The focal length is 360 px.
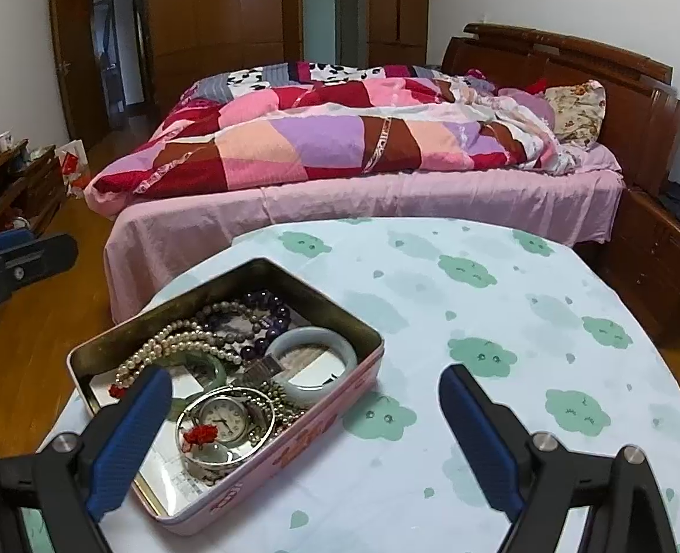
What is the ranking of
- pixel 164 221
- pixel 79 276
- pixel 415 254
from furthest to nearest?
pixel 79 276, pixel 164 221, pixel 415 254

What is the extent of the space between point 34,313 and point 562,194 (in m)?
2.120

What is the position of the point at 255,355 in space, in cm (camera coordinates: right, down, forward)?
(-6.7, 6.4, 27.7)

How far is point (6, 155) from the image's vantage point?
1.116 m

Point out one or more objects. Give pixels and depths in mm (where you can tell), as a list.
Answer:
- pale bangle (313, 362)
- white cloth (488, 315): 337 mm
- nightstand (663, 245)
- open pink tin (280, 452): 195 mm
- watch (222, 418): 222 mm
- dark bead bracelet (272, 310)

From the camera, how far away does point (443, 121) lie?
3.672 ft

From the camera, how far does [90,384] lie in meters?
0.220

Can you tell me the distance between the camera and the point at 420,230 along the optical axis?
0.448 meters

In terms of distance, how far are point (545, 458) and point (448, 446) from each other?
18.7 centimetres

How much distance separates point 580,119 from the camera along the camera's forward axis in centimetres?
126.1

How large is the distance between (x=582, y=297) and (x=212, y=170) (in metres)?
0.826

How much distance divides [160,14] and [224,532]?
11.303 ft

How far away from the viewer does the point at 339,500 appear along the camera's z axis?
0.200 meters

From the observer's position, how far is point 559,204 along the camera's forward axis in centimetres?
109.5

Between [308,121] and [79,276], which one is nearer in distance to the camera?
[308,121]

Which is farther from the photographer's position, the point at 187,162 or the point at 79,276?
the point at 79,276

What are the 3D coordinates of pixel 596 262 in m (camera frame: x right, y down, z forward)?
(1.214, -0.057, 1.365)

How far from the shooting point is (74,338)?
3.370 ft
